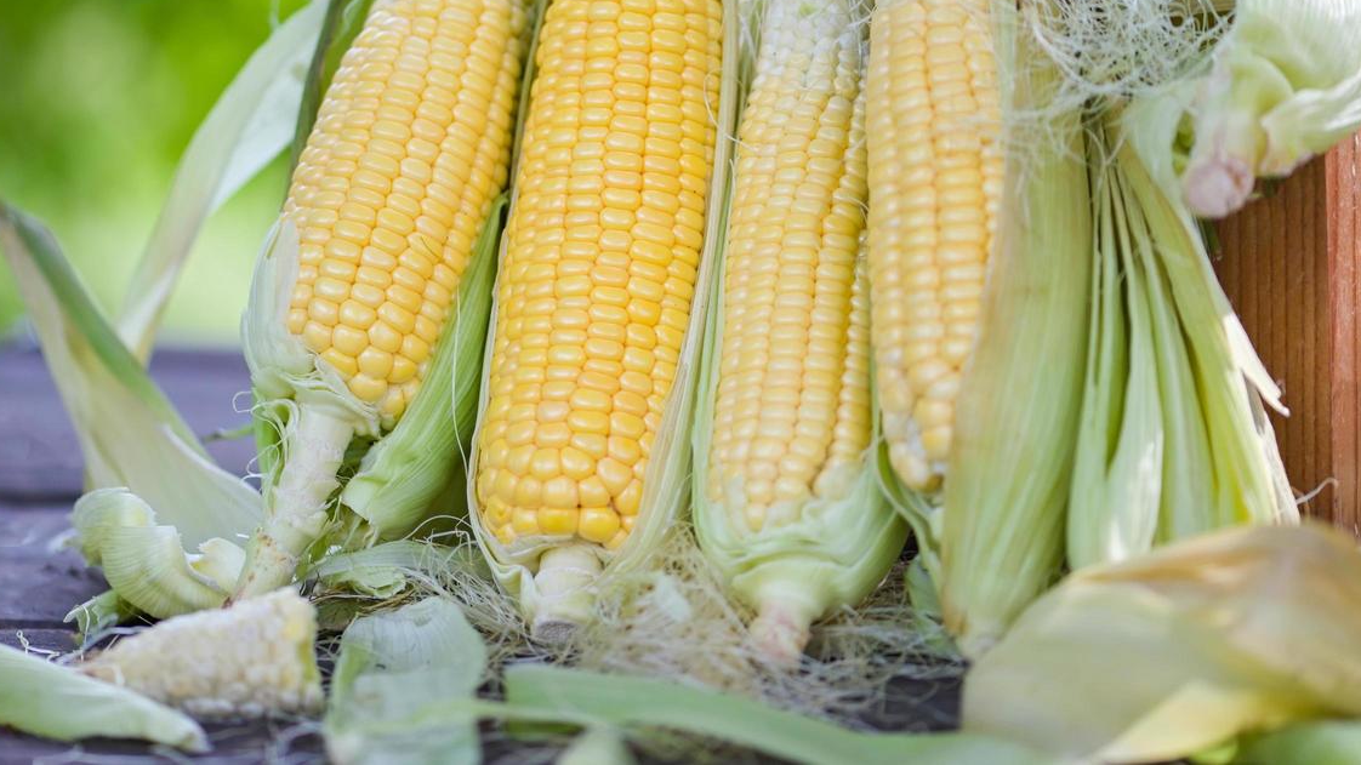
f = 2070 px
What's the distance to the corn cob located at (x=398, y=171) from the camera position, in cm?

About 53.8 centimeters

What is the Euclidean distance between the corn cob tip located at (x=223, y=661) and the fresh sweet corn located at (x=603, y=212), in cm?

About 14.4 centimeters

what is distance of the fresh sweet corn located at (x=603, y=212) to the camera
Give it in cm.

About 52.3 centimeters

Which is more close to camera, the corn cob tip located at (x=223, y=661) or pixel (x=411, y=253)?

The corn cob tip located at (x=223, y=661)

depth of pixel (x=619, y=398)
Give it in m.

About 0.504 meters

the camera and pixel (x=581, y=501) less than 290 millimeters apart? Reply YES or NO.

NO

